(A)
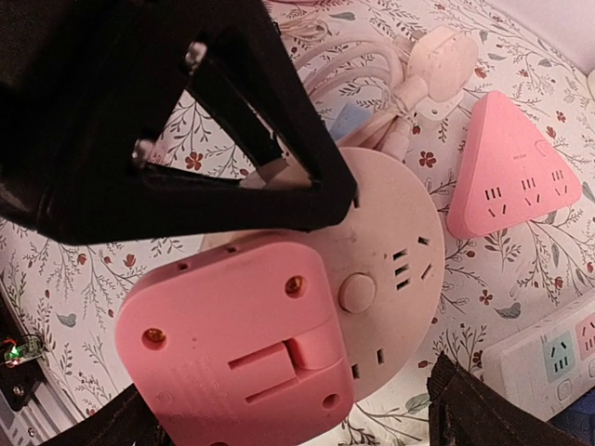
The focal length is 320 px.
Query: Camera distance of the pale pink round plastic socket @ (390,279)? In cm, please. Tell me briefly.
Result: About 11.4 cm.
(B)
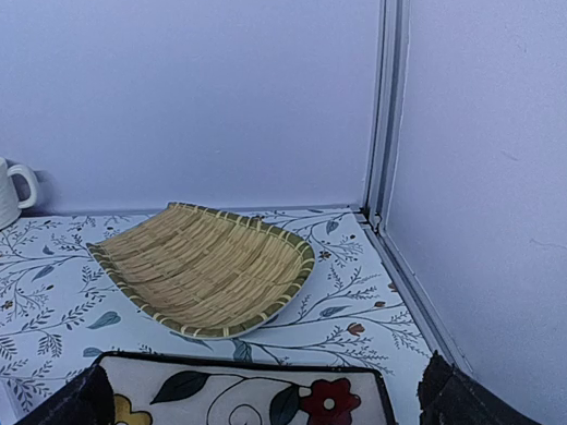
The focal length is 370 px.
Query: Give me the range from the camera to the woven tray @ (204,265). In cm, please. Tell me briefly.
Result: Depth: 36.7 cm.
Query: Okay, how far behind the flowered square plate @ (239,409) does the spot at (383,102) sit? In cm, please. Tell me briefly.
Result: The gap is 24.1 cm.
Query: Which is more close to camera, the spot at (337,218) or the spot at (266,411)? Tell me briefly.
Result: The closer one is the spot at (266,411).
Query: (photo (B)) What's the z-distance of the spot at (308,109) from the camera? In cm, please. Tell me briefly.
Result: 47.7 cm or so.
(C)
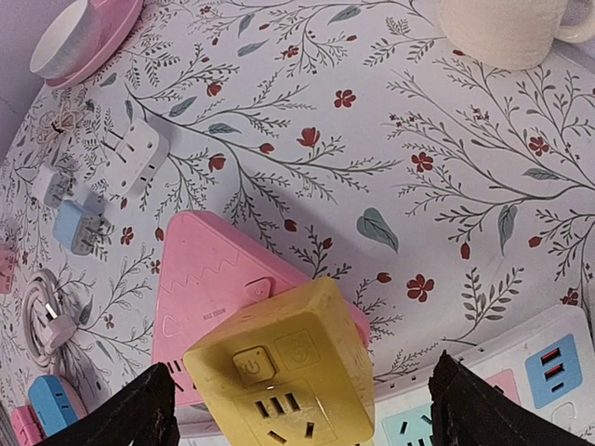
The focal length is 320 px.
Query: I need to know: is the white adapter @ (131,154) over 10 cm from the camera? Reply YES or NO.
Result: YES
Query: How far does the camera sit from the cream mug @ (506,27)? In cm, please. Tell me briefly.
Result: Somewhere near 15.0 cm.
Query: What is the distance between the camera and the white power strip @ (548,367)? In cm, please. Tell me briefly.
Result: The camera is 12.2 cm from the white power strip @ (548,367).
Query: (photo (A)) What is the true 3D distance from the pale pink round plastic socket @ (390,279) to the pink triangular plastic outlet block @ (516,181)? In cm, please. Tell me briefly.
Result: Best guess: 18.4 cm.
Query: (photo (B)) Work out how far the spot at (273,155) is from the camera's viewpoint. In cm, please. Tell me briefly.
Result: Maybe 50.2 cm.
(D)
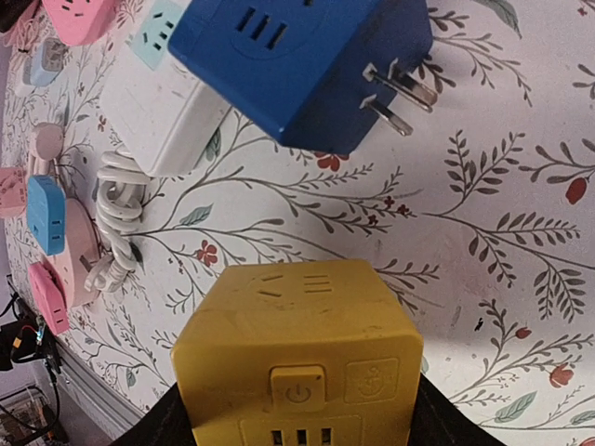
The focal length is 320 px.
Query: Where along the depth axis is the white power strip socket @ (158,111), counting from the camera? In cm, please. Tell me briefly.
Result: The depth is 13.2 cm.
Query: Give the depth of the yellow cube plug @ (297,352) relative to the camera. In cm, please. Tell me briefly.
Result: Roughly 6.4 cm from the viewpoint.
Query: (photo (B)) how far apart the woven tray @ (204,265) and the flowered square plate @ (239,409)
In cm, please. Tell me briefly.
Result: Around 17.2 cm, point to point.
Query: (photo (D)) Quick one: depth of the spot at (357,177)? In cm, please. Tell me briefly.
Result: It's 12.7 cm away.
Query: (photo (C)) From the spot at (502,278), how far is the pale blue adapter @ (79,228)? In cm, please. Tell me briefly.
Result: Around 33.3 cm.
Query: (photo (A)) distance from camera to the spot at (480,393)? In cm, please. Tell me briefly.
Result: It's roughly 6.5 cm from the lens.
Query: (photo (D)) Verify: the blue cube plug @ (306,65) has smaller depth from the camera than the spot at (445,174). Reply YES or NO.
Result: YES
